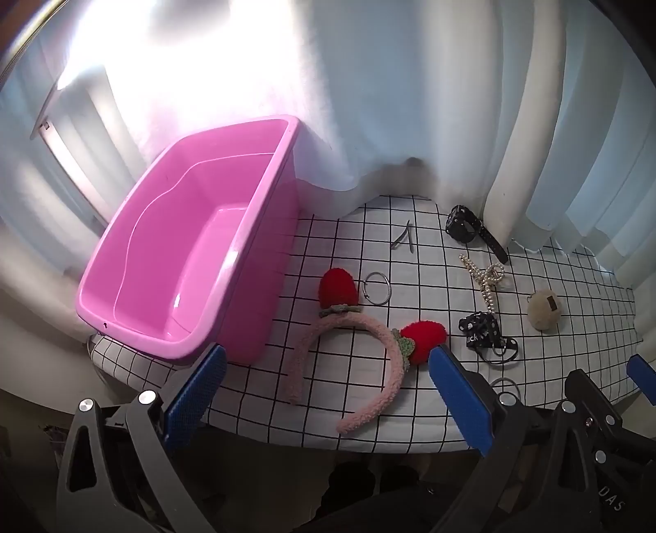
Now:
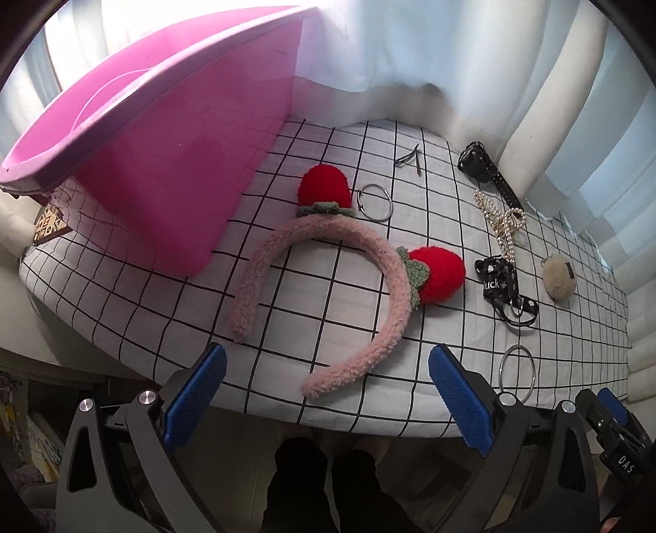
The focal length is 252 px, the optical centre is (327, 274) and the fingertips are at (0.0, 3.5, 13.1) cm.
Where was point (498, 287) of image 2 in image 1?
[478, 339]
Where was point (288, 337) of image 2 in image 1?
[325, 397]
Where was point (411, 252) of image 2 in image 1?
[402, 331]
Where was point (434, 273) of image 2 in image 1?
[419, 344]
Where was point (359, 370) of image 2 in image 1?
[371, 414]
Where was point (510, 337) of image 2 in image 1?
[493, 373]
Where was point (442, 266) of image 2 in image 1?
[425, 337]
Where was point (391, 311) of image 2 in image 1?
[391, 374]
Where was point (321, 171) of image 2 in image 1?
[332, 275]
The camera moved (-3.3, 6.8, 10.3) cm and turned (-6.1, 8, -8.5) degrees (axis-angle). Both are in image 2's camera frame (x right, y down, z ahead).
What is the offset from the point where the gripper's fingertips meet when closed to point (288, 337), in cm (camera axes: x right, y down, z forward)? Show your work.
Same point in image 1: (325, 397)
Lens distortion: too large to triangulate
Depth ≈ 20.3 cm
Right of the camera ≈ -3.3 cm
Down from the camera ≈ 5.2 cm
Offset = (right, down, depth) - fingertips = (-3.3, 5.2, 20.3) - (0.0, 3.5, 13.1) = (-3.3, 1.7, 7.2) cm
Between the fingers? no
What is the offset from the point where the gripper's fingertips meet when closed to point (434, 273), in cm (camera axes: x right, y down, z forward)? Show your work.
Same point in image 1: (419, 344)
Lens distortion: small
Without the rotation = (419, 344) rotated by (6.1, -8, 8.5) degrees = (371, 323)
Shift in x = 371 - 434 = -63 px
Pixels from centre = 371 - 327 = 44 px
Depth = (focal length × move right - pixels from centre × move ahead) / shift = (252 × (-3.3) - 44 × 10.3) / (-63) = (-831.6 - 453.2) / (-63) = -1284.8 / (-63) = 20.4 cm
Right of the camera ≈ 9.2 cm
Down from the camera ≈ -0.1 cm
Offset = (right, down, depth) - fingertips = (9.2, -0.1, 20.4) - (0.0, 3.5, 13.1) = (9.2, -3.6, 7.3) cm
Between the fingers? no
